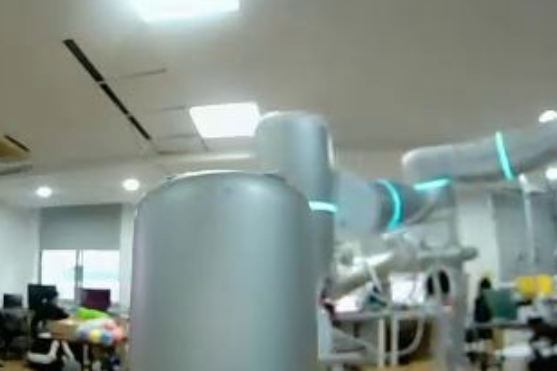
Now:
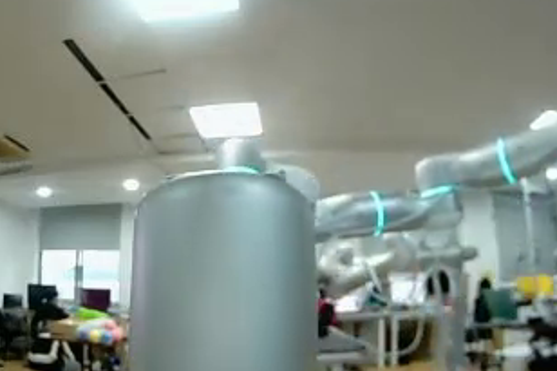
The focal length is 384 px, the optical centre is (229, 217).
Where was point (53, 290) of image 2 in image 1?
[53, 290]
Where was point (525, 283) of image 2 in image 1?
[525, 283]
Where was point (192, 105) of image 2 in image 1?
[192, 106]
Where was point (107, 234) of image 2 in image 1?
[107, 234]
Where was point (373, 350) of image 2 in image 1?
[373, 350]
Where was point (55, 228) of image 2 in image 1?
[55, 228]
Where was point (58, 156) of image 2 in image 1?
[58, 156]
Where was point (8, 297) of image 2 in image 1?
[8, 297]
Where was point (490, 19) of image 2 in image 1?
[490, 19]
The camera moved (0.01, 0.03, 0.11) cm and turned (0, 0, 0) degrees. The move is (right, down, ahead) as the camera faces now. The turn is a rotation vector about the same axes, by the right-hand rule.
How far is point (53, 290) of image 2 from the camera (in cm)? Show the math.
Match in image 1: (53, 290)
Lens distortion: too large to triangulate
Estimated depth: about 498.3 cm
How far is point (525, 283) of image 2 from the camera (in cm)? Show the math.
Match in image 1: (525, 283)
Lens distortion: too large to triangulate
Estimated depth: about 365.2 cm
